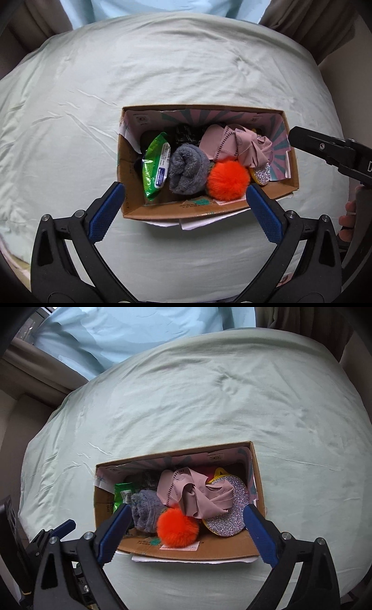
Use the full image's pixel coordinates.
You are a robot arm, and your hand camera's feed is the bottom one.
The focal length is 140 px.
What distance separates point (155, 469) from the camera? Close to 11.3 in.
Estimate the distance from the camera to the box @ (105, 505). About 10.9 in.
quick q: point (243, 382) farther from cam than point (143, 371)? no
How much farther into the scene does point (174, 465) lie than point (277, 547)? Point (174, 465) is 8.0 in farther back.
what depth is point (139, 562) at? Roughly 11.5 in.
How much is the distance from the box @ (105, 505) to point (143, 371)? About 18.5 in, straight-line.
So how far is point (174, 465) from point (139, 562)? 10.5 in or so.
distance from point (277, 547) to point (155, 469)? Looks like 10.1 in.
